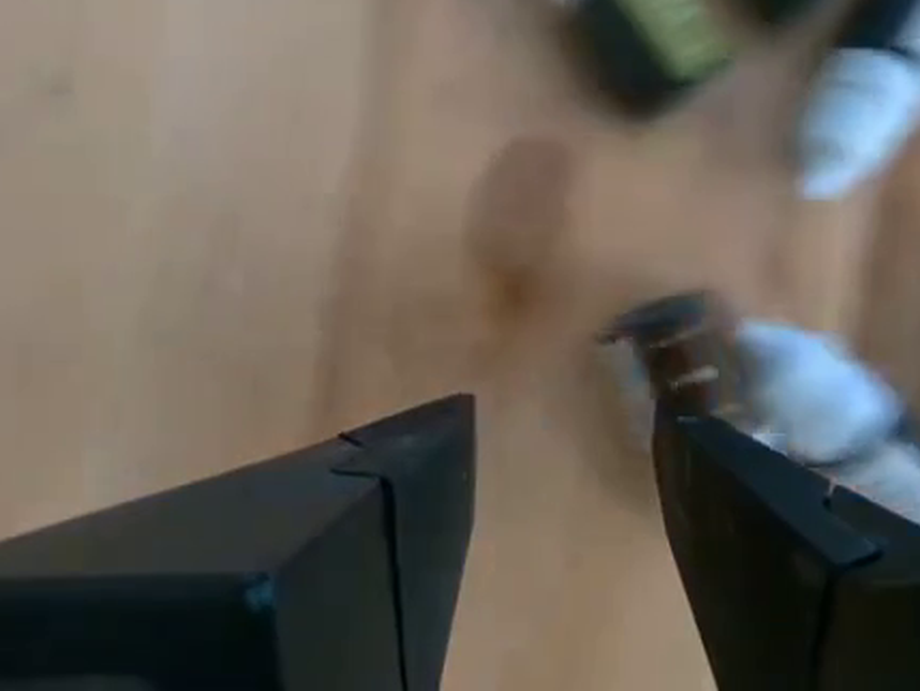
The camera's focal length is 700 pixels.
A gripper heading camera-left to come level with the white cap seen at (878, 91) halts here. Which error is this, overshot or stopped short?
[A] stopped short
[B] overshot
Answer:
B
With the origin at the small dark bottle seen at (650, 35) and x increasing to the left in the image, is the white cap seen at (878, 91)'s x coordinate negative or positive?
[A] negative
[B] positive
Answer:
A
